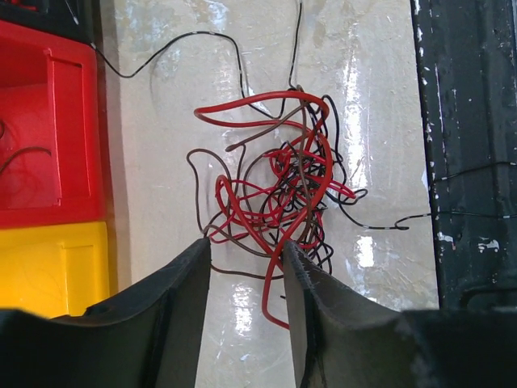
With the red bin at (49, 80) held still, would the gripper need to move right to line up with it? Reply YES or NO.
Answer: NO.
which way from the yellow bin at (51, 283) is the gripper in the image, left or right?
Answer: Right.
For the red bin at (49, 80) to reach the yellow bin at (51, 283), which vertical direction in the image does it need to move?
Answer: Down.
